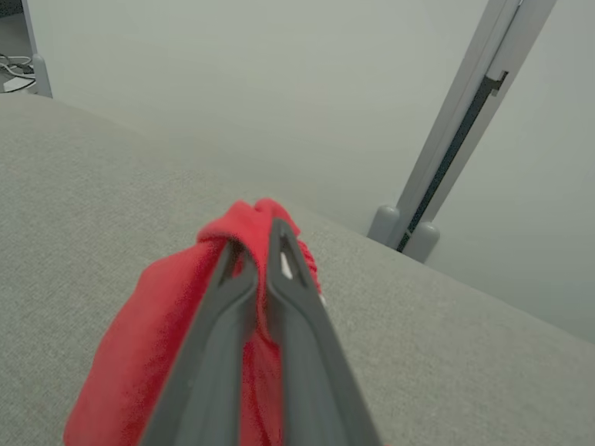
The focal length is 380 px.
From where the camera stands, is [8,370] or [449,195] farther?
[449,195]

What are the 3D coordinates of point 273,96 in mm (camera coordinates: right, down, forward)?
(-43, -228, 667)

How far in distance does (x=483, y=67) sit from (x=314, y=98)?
0.252 metres

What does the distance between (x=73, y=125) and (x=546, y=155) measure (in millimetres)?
638

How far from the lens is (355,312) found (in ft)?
1.049

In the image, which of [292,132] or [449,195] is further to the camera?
[292,132]

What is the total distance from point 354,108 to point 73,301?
49.5 cm

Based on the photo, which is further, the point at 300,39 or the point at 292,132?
the point at 292,132

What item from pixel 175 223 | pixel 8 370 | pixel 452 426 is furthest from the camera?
pixel 175 223

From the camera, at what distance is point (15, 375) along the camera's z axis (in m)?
0.222

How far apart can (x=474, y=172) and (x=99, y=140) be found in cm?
53.2

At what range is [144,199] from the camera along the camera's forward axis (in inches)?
14.75

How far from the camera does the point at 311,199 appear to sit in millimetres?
743

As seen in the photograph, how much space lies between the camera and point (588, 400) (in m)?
0.310

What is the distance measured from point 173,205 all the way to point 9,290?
159mm

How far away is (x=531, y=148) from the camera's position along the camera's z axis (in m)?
0.530

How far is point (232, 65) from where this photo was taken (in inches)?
26.58

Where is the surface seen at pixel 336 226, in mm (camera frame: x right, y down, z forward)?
(43, 3, 430)

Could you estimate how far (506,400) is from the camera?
0.290 meters

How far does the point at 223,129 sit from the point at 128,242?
48.8cm

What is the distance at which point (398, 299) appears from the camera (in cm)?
35.0

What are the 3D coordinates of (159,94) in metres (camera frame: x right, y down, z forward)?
(-0.305, -0.285, 0.797)

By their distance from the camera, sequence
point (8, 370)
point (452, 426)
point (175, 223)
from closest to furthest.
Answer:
point (8, 370) → point (452, 426) → point (175, 223)
